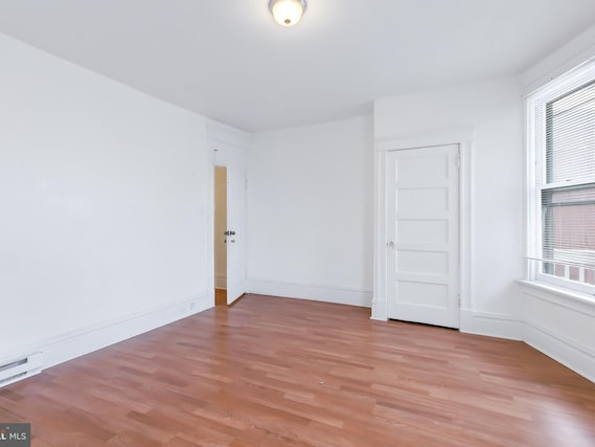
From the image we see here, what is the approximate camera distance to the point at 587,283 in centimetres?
258

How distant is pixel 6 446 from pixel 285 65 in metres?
3.46

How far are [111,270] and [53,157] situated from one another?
1214 millimetres

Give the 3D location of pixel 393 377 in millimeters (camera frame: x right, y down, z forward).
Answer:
(780, 1250, 2449)

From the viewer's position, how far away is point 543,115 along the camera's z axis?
3045mm

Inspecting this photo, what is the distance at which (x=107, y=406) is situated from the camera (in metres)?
2.05

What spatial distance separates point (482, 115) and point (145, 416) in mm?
4171

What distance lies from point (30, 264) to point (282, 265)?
329 cm

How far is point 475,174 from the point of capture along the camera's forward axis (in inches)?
134

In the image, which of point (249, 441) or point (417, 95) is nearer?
point (249, 441)

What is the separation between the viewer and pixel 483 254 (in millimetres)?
3371

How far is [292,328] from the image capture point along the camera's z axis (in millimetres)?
3589

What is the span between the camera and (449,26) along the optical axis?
234cm

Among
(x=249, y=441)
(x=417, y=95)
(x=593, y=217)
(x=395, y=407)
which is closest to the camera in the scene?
(x=249, y=441)

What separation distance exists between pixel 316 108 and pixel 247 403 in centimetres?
351

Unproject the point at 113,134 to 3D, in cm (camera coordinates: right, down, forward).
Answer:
(-197, -95, 317)

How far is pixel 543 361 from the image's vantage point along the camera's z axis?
9.00 ft

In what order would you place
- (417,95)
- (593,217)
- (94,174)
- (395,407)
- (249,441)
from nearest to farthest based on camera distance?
(249,441) → (395,407) → (593,217) → (94,174) → (417,95)

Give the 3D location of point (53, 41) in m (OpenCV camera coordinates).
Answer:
(-2.04, -1.52, 2.47)

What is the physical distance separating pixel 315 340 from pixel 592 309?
2.37 m

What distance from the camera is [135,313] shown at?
3366 millimetres

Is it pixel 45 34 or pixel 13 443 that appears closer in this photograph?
pixel 13 443

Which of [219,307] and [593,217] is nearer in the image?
[593,217]
